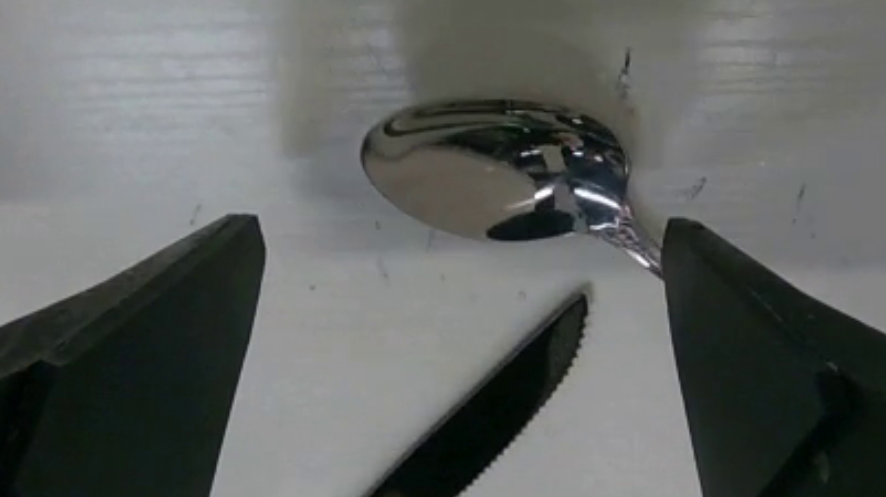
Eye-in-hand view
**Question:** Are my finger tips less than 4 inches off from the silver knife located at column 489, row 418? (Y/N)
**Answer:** Y.

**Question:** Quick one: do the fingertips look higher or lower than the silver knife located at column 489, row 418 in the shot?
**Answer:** Higher.

